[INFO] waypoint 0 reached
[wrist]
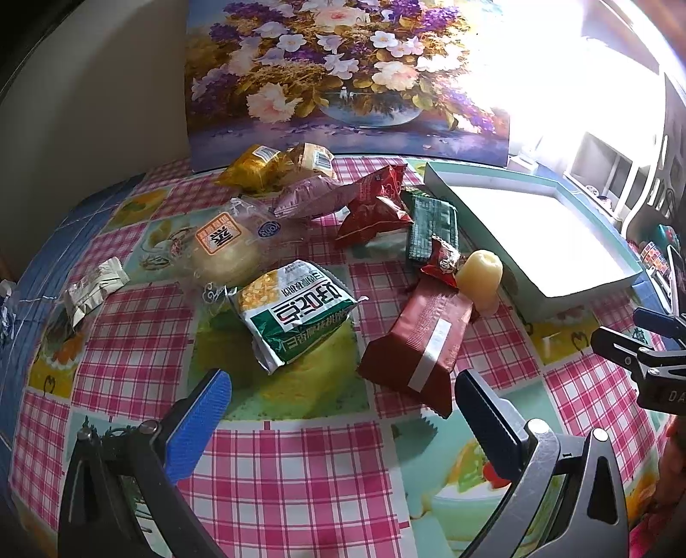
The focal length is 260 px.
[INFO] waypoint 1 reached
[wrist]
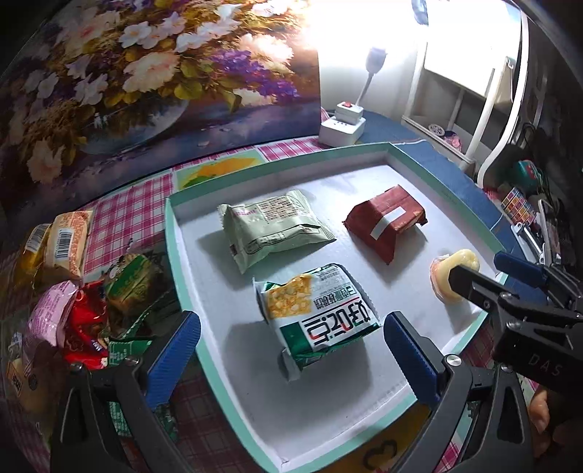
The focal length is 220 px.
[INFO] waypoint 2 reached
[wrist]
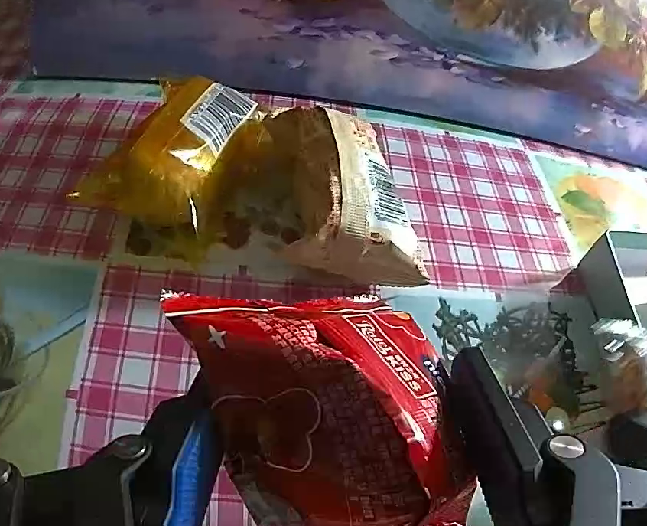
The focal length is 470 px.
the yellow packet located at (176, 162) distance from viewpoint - 187 millimetres
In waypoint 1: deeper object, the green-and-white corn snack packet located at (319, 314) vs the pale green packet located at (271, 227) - the pale green packet
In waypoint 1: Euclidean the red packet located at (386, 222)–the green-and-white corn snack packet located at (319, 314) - 102 millimetres
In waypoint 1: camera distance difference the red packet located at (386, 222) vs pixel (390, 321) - 76 millimetres
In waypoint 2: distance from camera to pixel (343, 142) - 202 millimetres
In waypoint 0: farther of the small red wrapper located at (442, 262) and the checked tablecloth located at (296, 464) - the small red wrapper
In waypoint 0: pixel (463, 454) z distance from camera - 116 millimetres
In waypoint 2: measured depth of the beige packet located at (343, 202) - 186 millimetres
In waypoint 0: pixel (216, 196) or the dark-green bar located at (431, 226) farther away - pixel (216, 196)
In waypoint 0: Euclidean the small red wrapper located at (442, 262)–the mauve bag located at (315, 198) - 104 millimetres
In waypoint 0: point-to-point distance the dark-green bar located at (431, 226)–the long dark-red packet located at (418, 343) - 108 millimetres
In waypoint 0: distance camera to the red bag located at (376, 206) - 194 millimetres
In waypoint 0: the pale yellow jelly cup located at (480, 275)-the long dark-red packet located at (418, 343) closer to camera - the long dark-red packet
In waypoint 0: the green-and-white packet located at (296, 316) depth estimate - 146 millimetres
